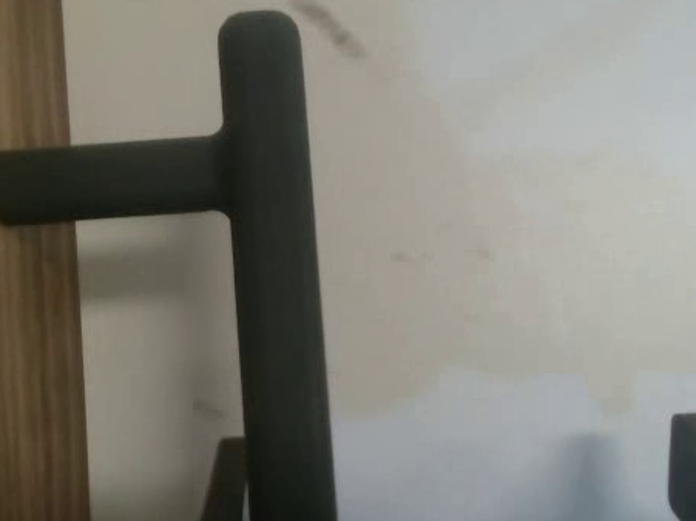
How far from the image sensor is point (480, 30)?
0.243 meters

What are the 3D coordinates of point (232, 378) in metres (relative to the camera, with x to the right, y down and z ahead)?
(-0.029, 0.030, 0.232)

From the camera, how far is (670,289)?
23.5 cm

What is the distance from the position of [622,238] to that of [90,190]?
0.142 meters

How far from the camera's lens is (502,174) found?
0.239 m

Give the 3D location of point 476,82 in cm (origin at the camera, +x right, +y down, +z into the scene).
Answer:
(3.2, -4.5, 24.1)

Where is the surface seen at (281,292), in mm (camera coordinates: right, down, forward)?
(-10, 5, 133)

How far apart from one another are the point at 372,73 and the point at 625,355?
95mm

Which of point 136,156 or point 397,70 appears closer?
point 136,156

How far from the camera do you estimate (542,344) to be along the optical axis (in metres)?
0.234

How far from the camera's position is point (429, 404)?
0.232m

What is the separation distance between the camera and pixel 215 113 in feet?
0.785

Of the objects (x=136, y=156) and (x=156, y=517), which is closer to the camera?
(x=136, y=156)

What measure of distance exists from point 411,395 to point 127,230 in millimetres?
83

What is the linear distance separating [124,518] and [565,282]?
0.124 m

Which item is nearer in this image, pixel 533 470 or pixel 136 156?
pixel 136 156

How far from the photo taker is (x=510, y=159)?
0.785ft

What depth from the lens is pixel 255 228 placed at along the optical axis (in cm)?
13.4

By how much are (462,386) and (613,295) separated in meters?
0.043

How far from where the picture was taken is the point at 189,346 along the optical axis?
23.2 centimetres

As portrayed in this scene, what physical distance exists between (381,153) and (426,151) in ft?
0.037
